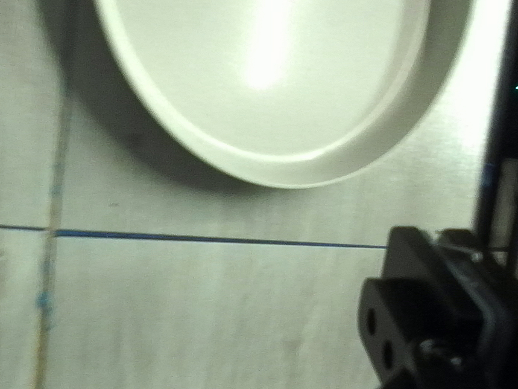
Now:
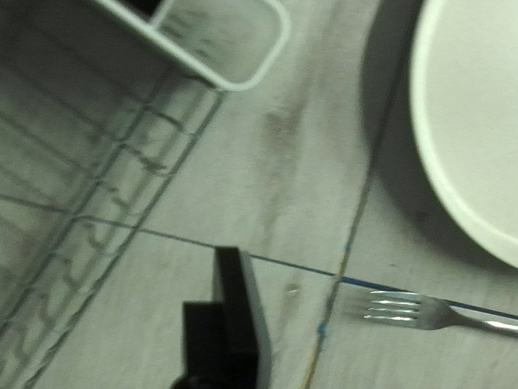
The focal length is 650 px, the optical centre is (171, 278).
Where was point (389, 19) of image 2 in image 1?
out of view
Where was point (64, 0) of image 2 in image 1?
out of view
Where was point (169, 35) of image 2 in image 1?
out of view
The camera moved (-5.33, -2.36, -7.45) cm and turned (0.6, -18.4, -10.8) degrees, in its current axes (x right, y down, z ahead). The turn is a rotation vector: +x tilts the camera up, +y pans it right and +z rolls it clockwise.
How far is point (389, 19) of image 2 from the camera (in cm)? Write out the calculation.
Match in image 1: out of view, so can't triangulate
Depth by eye ≈ 38.3 cm
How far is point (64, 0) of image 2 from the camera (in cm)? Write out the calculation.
Match in image 1: out of view, so can't triangulate
Depth by eye ≈ 36.2 cm
